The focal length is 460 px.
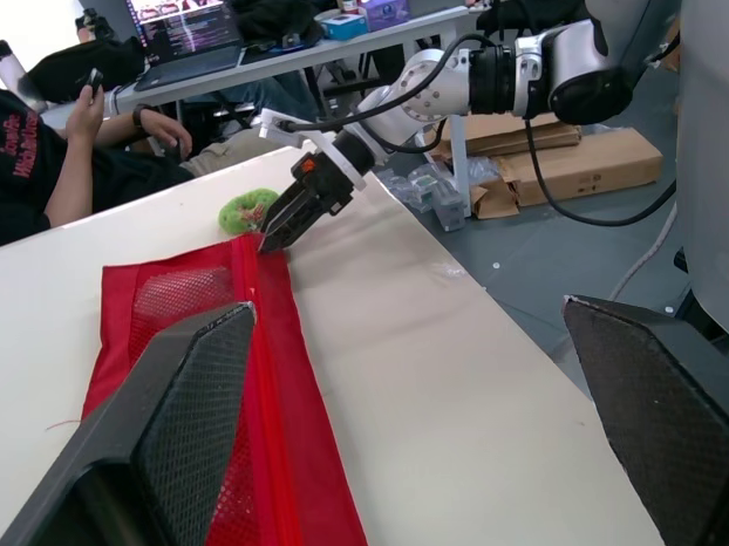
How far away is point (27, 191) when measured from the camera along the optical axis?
0.858m

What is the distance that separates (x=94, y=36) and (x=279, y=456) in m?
1.485

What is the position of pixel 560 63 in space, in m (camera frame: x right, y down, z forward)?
(0.157, -0.168, 0.363)

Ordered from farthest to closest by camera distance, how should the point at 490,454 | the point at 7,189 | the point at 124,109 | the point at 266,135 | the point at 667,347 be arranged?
the point at 124,109, the point at 7,189, the point at 266,135, the point at 490,454, the point at 667,347

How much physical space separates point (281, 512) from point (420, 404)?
10.6 cm

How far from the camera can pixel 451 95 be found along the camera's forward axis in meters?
0.395

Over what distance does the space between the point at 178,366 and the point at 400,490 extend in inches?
8.76

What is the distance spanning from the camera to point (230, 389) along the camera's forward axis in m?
0.087

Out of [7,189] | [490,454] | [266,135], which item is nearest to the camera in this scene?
[490,454]

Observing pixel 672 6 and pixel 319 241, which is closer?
pixel 672 6

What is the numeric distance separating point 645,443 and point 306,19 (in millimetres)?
1448

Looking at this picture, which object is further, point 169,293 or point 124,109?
point 124,109

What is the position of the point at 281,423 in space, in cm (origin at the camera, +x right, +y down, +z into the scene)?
(-5.1, 9.3, 28.4)

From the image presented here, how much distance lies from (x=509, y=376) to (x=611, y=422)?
22.6 cm

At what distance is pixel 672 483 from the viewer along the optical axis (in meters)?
0.069

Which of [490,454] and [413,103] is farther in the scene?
[413,103]

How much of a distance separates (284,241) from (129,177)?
0.729 meters

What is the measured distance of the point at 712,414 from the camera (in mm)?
60

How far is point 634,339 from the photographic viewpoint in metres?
0.077

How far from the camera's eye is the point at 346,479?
0.260m

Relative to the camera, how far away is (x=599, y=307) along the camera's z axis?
0.294 feet

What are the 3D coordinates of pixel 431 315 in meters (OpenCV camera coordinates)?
(0.052, 0.033, 0.357)

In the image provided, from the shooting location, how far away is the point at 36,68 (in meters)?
1.190
